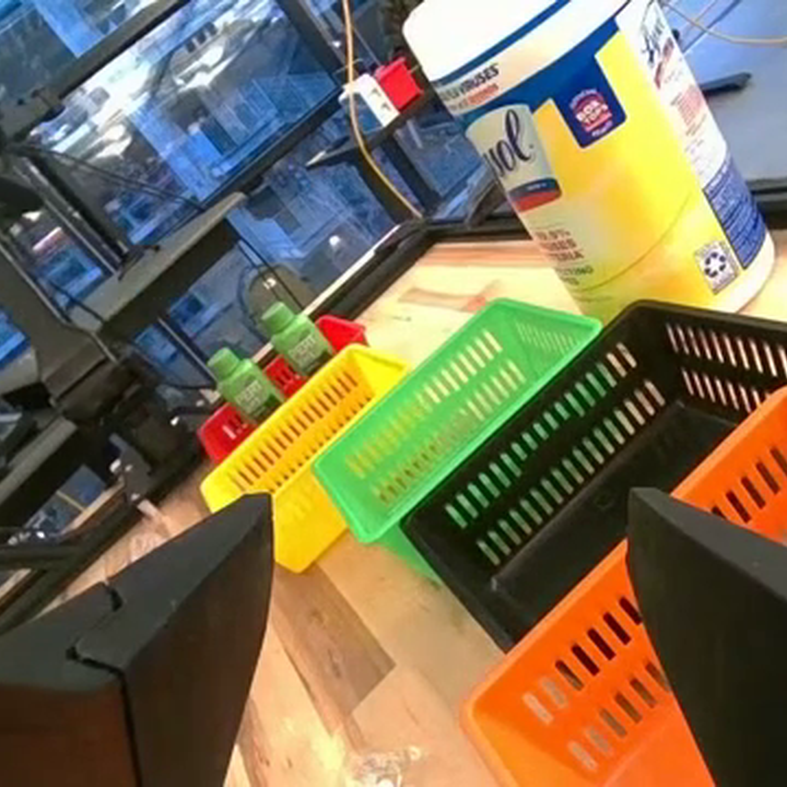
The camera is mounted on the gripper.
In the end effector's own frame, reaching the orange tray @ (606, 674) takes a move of six centimetres to the right, eleven centimetres down and eight centimetres forward.
